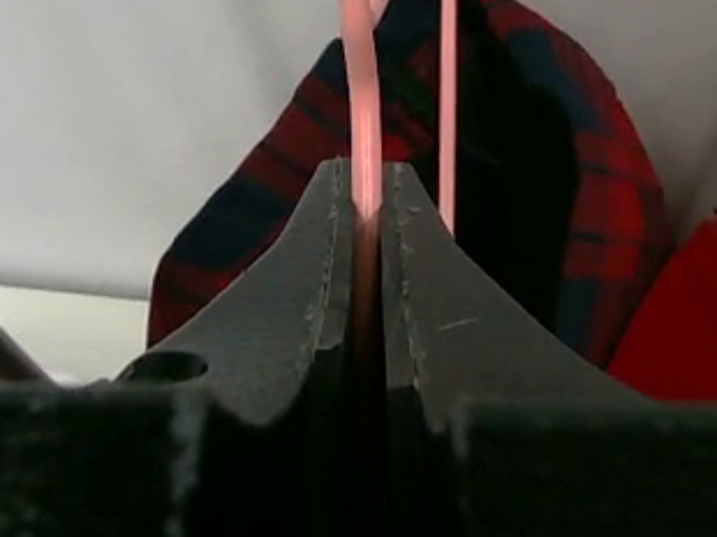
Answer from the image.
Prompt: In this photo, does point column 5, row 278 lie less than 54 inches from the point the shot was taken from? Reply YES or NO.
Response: YES

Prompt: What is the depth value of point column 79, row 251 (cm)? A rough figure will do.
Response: 55 centimeters

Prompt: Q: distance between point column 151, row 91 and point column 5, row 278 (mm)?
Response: 249 millimeters

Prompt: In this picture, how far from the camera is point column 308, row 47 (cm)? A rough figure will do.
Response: 37 centimeters

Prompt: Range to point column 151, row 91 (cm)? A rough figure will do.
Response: 42 centimeters

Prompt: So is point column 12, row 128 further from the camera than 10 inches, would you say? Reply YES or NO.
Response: YES

